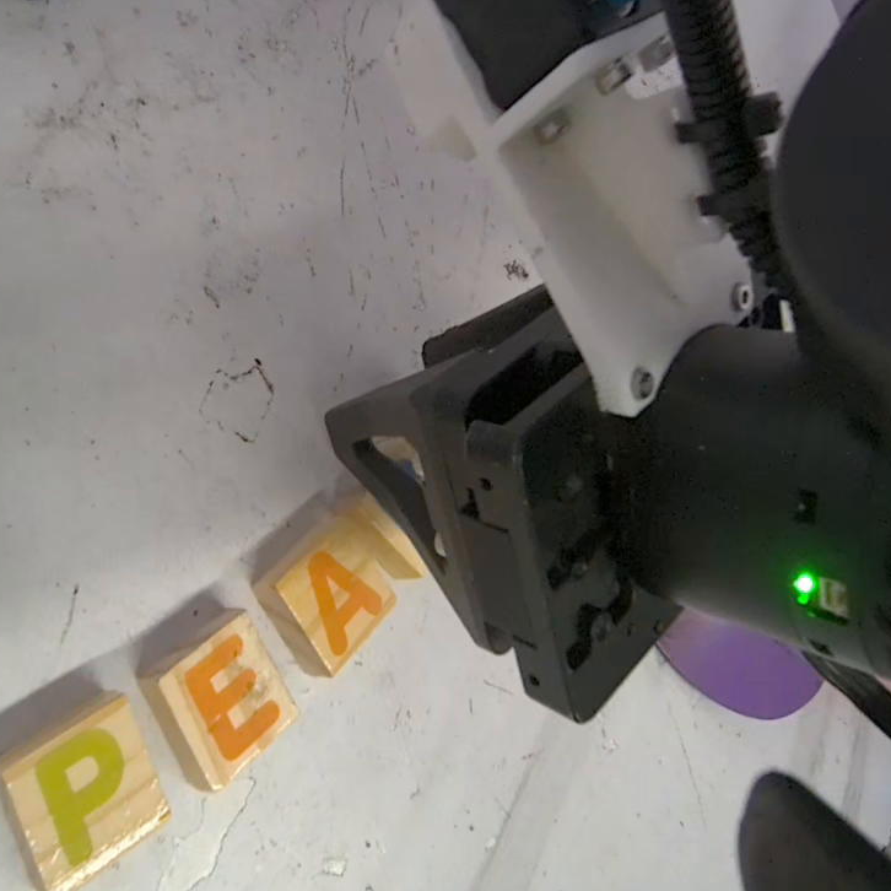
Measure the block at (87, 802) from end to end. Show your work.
Actual span ≈ 3.1 cm
Opposite edges: (45, 731), (120, 856)
Apparent span = √((120 - 45)² + (856 - 731)²) = 146 px
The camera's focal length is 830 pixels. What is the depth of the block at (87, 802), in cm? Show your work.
Distance = focal length × actual span / apparent span = 830 × 3.1 / 146 = 17.6 cm
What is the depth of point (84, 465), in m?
0.215
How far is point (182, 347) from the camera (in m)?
0.239
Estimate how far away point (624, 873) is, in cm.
28.2
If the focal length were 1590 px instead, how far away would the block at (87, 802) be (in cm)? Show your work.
Distance = focal length × actual span / apparent span = 1590 × 3.1 / 146 = 33.8 cm
